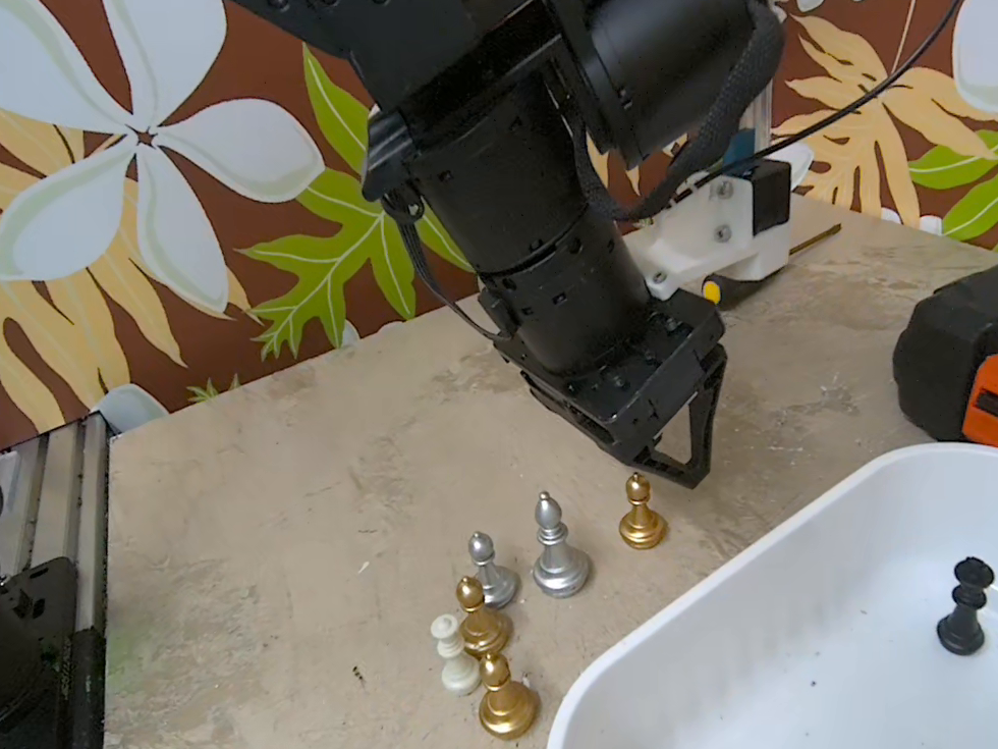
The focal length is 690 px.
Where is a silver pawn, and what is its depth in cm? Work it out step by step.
Location: (498, 580)
Endpoints: (484, 533), (507, 606)
Apparent size = √((507 − 484)² + (606 − 533)²) = 77 px
True size ≈ 4.1 cm
Depth = focal length × true size / apparent size = 690 × 4.1 / 77 = 36.7 cm
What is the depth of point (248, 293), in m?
0.62
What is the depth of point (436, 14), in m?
0.19
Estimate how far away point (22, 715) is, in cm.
34.5
